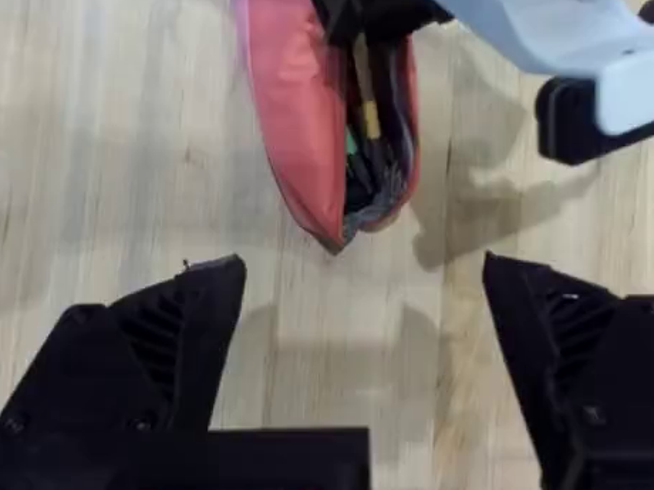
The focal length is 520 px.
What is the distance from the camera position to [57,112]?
409 mm

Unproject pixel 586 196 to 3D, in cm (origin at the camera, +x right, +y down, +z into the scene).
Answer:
(22.6, -4.2, 43.8)

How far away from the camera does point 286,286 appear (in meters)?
0.41

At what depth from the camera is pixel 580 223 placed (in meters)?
0.44

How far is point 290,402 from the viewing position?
16.14 inches

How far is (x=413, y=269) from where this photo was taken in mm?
423

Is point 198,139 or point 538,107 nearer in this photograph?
point 538,107

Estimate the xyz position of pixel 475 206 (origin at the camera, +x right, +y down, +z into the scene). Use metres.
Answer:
(0.125, -0.032, 0.429)

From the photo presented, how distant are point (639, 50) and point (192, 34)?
1.134 feet

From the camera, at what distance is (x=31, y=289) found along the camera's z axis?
40.1cm

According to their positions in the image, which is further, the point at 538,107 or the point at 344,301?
the point at 344,301

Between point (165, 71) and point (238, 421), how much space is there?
279mm

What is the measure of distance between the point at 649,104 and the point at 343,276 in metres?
0.28

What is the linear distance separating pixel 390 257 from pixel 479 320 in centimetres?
9.1

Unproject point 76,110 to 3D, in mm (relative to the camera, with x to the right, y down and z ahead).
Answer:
(-192, -104, 411)

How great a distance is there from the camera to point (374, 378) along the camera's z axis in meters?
0.42

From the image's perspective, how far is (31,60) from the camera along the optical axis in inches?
16.15

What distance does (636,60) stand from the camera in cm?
16.3

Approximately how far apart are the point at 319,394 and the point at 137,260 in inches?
6.85

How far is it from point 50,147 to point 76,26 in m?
0.10

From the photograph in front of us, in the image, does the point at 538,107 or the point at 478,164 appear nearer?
the point at 538,107
